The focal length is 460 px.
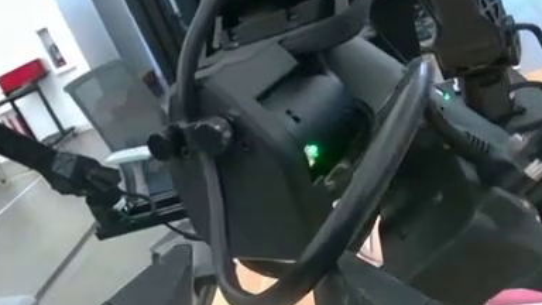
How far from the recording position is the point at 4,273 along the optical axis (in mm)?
2887

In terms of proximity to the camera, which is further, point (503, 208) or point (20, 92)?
point (20, 92)

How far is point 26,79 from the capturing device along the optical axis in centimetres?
494.7

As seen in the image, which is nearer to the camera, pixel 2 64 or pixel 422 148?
pixel 422 148

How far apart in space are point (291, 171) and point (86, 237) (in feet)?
10.457

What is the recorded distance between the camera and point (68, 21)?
5.136m

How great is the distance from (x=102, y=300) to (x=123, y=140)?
34.24 inches

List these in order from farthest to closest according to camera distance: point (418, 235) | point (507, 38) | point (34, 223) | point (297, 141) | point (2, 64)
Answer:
point (2, 64) > point (34, 223) > point (507, 38) > point (418, 235) > point (297, 141)

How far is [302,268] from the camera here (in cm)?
9.6

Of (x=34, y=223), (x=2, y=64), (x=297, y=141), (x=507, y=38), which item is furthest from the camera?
(x=2, y=64)

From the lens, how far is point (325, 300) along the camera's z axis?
95 mm

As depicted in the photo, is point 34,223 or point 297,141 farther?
point 34,223

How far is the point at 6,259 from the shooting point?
3.105 metres

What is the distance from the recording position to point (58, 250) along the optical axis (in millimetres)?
2916

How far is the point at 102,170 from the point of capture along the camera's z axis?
0.747 meters

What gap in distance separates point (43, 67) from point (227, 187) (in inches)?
221.30

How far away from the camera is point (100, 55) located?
538.2 centimetres

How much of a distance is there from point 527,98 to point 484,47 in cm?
11.2

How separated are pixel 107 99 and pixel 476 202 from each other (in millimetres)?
2076

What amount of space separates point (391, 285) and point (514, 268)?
0.097m

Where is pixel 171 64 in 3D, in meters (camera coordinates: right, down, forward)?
(-0.134, -0.118, 0.607)

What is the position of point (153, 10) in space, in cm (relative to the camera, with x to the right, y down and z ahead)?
(-15.4, -18.4, 59.0)

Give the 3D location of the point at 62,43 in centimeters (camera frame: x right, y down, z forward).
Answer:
(-241.8, -127.5, 510.7)
